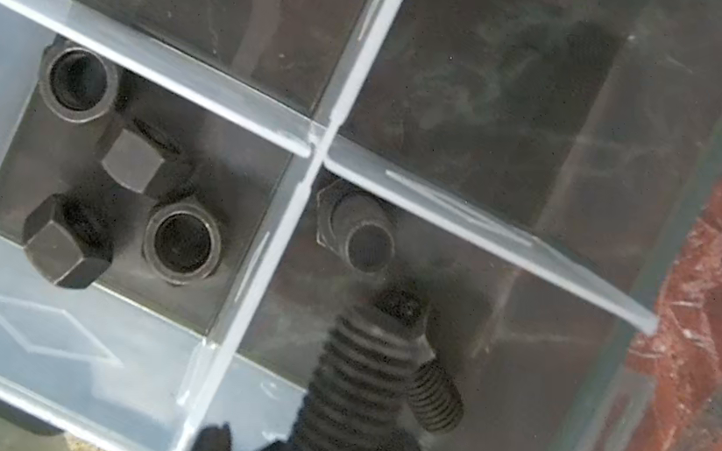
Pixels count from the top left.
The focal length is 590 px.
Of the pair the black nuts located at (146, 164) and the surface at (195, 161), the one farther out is the surface at (195, 161).
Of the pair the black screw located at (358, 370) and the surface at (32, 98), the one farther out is the surface at (32, 98).
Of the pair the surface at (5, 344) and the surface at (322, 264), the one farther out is the surface at (322, 264).
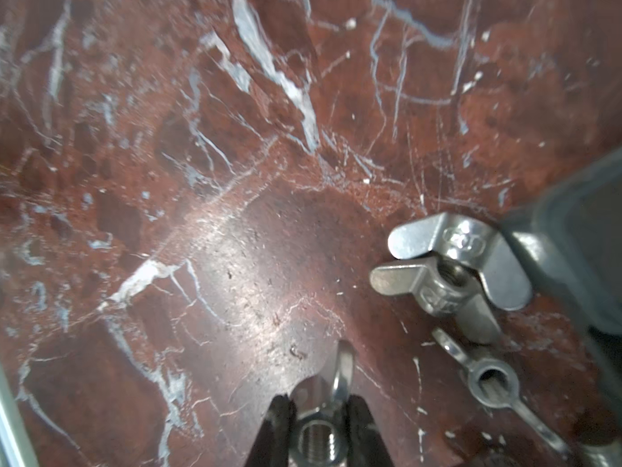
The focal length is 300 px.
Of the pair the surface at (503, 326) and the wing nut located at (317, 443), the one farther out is the surface at (503, 326).
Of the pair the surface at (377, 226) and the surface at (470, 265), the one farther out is the surface at (377, 226).
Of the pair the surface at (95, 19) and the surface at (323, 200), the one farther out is the surface at (95, 19).
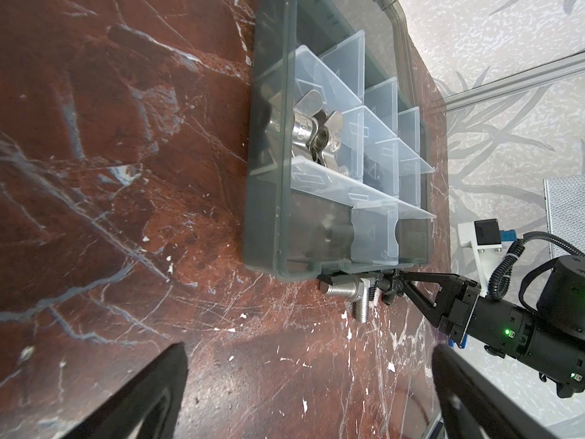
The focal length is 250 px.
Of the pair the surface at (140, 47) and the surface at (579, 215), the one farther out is the surface at (579, 215).
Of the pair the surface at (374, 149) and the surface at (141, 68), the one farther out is the surface at (374, 149).
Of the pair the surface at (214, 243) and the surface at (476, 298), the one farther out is the surface at (476, 298).
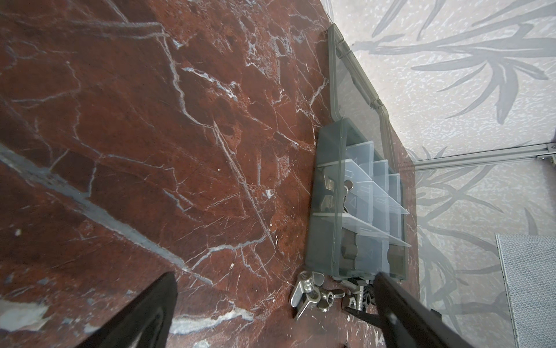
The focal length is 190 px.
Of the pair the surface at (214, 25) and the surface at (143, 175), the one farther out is the surface at (214, 25).
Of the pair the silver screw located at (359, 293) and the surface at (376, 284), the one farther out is the silver screw located at (359, 293).
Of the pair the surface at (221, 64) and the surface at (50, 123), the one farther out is the surface at (221, 64).
